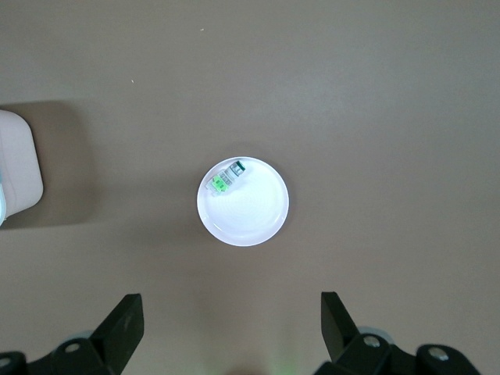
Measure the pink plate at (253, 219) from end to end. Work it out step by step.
Actual size ≈ 18.4 cm
Edge pixels: (197, 201), (288, 201)
Size in pixels = 288 − 197 = 91 px
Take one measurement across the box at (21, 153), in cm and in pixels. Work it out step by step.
Actual size ≈ 18.1 cm
Edge pixels: (21, 118), (21, 211)
Size in pixels = 211 − 118 = 93 px
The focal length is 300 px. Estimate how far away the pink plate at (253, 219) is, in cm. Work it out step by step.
Depth = focal length × actual size ÷ size in pixels = 300 × 18.4 ÷ 91 = 60.7 cm
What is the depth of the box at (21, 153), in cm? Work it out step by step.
Depth = focal length × actual size ÷ size in pixels = 300 × 18.1 ÷ 93 = 58.4 cm
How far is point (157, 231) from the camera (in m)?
0.644
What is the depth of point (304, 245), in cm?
63.9
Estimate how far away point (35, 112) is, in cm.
60.6
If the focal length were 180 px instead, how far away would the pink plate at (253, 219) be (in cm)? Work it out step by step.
Depth = focal length × actual size ÷ size in pixels = 180 × 18.4 ÷ 91 = 36.4 cm
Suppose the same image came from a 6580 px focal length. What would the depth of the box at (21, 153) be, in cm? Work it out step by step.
Depth = focal length × actual size ÷ size in pixels = 6580 × 18.1 ÷ 93 = 1280.6 cm
